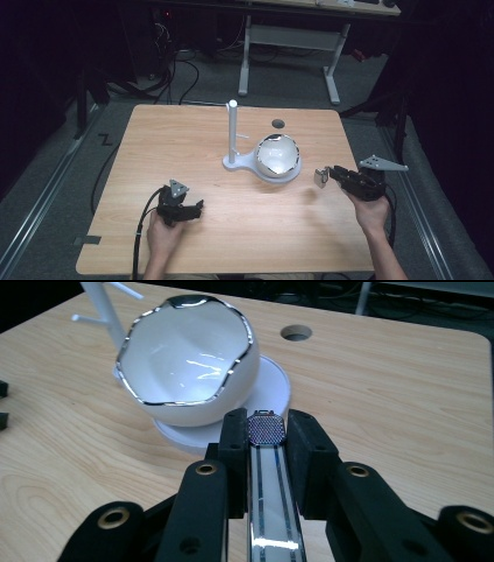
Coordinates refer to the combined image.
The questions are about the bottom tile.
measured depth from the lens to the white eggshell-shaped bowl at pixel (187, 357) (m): 0.303
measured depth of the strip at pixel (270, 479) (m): 0.084
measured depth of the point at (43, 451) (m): 0.290
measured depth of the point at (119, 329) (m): 0.314
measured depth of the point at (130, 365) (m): 0.253
